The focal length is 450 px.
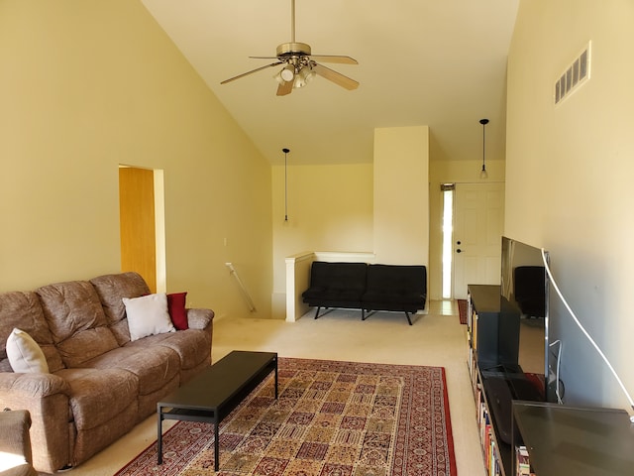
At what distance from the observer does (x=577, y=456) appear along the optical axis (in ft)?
4.06

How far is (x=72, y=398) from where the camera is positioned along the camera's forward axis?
2.39 metres

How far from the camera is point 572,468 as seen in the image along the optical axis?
3.89 feet

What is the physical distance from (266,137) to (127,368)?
15.0 feet

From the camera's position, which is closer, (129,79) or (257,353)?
(257,353)

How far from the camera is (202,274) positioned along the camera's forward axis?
216 inches

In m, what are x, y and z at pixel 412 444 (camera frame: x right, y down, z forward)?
(0.56, 1.22, 2.63)

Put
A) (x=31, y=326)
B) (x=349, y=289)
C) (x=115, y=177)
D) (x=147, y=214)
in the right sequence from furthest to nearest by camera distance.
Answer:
(x=349, y=289) → (x=147, y=214) → (x=115, y=177) → (x=31, y=326)

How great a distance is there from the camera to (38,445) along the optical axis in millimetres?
2250

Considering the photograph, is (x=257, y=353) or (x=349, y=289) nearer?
(x=257, y=353)

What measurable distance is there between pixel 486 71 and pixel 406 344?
3.06 m

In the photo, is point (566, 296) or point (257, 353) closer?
point (566, 296)

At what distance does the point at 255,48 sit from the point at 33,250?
303cm

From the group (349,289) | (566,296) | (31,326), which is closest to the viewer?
(566,296)

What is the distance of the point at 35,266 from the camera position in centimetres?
331

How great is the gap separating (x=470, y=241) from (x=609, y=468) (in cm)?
648

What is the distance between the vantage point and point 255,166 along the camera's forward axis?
7047 millimetres

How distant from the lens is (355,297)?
5.72 m

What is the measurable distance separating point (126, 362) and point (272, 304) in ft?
15.9

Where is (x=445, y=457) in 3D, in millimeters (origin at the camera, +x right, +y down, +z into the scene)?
(717, 1226, 2498)

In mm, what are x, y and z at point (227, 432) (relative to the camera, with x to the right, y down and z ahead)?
(-560, 1215, 2791)

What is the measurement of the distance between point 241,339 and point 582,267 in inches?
145

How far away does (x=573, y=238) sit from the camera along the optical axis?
219 cm
